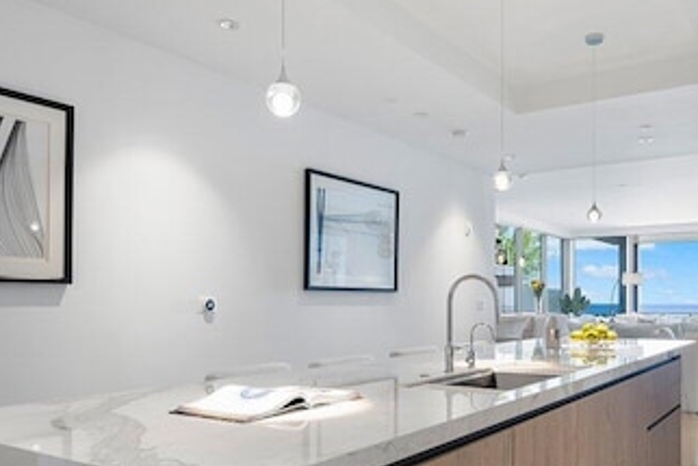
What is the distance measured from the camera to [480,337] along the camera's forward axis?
6.65 metres

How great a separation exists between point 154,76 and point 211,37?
1.36 ft

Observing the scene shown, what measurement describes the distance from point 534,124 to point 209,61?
247 centimetres

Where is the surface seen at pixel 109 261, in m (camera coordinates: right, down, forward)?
(-1.19, 0.16, 3.48)

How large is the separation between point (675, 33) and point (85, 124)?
10.8ft

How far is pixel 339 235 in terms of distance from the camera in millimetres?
4834

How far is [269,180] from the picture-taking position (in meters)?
4.38

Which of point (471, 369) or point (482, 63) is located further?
point (482, 63)

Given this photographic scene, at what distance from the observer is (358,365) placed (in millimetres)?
2612

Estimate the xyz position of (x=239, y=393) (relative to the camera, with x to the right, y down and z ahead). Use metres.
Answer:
(-0.27, 0.42, 1.70)

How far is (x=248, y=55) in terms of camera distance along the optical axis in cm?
379

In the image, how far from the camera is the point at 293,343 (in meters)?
4.42

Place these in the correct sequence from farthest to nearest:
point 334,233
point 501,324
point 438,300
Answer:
point 501,324 > point 438,300 > point 334,233

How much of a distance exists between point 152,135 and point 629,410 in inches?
110

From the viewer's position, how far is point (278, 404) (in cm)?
158

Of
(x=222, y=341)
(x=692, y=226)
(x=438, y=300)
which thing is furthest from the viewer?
(x=692, y=226)

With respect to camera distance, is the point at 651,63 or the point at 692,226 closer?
the point at 651,63

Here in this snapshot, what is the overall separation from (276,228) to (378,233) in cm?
107

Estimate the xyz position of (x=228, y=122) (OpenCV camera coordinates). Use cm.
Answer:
(-70, -66, 416)

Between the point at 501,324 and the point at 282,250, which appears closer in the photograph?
the point at 282,250

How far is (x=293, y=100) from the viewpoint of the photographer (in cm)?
236

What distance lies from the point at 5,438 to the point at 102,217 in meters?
2.19

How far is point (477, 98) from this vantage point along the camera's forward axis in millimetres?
4405
